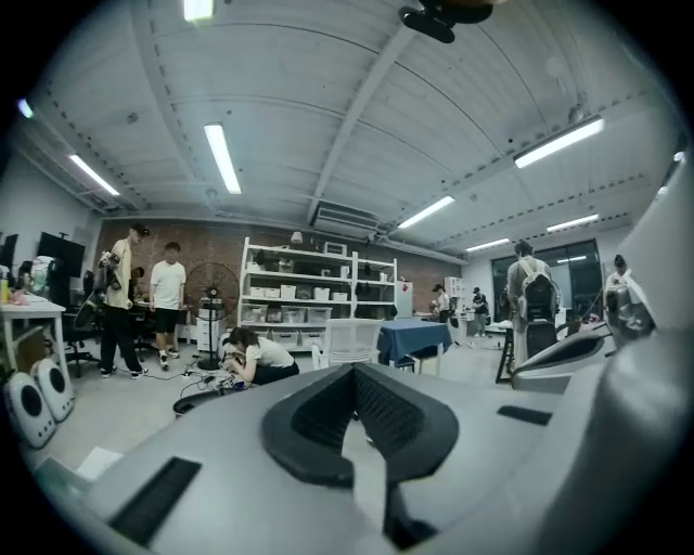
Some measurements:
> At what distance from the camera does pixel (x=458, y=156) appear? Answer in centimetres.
153.6 cm
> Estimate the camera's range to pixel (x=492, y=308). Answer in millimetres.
4070 mm
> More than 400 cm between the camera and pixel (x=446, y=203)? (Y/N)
N
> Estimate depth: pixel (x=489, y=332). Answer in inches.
155.4 in
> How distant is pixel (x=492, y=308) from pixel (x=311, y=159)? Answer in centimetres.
587.1 cm
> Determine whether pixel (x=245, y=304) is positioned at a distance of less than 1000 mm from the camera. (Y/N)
N
